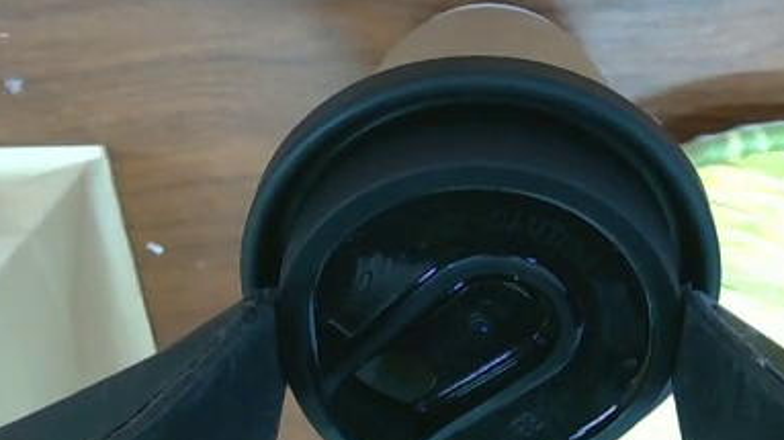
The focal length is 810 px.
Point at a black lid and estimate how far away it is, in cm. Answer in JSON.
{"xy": [477, 232], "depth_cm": 13.1}
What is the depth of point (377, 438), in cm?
14.4
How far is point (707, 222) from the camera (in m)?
0.14
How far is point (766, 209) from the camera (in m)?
0.25
